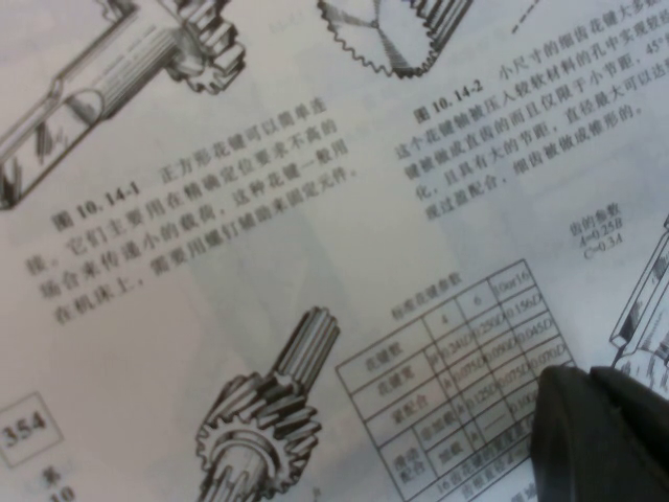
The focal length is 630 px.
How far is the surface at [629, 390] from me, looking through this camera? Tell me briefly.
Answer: Around 4.0 inches.
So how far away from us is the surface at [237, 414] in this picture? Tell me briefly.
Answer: It's 4.1 inches away.
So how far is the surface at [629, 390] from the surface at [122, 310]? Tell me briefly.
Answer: Approximately 3.2 inches.
